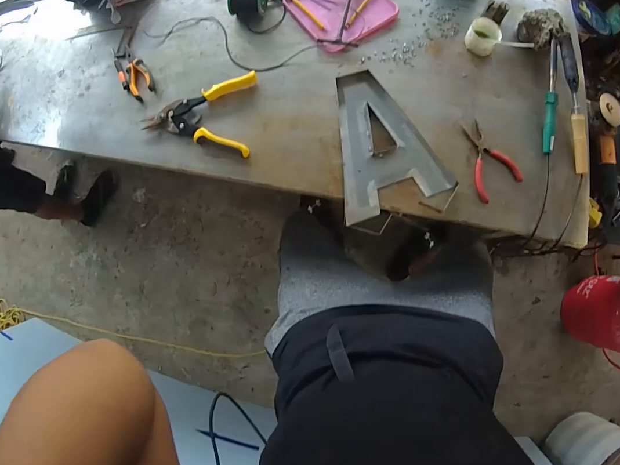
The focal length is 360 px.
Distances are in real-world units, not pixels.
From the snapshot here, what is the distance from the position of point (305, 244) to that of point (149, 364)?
1071 mm

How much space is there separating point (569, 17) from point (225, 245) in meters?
1.365

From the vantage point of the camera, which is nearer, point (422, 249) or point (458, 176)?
point (458, 176)

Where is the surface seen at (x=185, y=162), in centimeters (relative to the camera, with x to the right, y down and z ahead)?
(-23.1, -12.6, 62.0)

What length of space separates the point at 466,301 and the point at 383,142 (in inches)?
12.83

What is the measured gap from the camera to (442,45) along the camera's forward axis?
0.604 m

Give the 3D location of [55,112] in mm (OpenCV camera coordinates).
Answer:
(-613, -269, 653)

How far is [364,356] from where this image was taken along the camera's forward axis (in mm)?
475

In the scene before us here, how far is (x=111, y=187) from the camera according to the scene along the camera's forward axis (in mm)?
1381

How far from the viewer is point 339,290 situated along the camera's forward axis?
62.4 centimetres

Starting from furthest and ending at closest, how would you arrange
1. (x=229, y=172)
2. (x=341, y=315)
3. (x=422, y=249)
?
(x=422, y=249), (x=229, y=172), (x=341, y=315)

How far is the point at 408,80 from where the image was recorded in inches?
24.01

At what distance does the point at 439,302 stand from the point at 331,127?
0.364 metres

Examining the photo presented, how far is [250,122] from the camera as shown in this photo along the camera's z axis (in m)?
0.615

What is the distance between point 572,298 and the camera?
46.61 inches

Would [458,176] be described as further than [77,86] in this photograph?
No

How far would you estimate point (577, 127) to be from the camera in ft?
1.773

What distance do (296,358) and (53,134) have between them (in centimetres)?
71.7

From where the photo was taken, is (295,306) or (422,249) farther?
(422,249)

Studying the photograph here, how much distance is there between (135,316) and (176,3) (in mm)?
1206

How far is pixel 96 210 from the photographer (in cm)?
137.6

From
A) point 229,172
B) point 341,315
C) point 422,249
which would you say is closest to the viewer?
point 341,315

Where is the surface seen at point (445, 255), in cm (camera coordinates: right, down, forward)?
(33.7, 6.1, 84.6)
